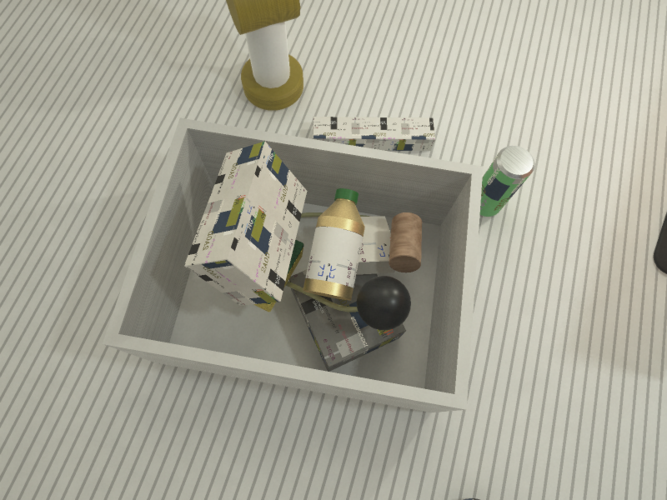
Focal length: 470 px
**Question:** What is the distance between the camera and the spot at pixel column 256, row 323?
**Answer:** About 68.8 centimeters from the camera.

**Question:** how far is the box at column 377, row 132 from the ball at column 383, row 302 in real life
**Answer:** ~34.4 centimeters

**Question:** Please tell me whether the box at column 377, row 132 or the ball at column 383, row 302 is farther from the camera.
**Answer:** The box is further.

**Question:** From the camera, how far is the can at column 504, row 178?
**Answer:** Its depth is about 64.7 centimeters.

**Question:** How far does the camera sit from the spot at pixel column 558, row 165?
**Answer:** Roughly 79.7 centimeters from the viewpoint.

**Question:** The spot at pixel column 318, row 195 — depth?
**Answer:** It's about 72.4 centimeters away.

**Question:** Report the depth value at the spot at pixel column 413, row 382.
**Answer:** It's roughly 66.4 centimeters from the lens.

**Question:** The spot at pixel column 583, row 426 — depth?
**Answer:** Roughly 65.2 centimeters.

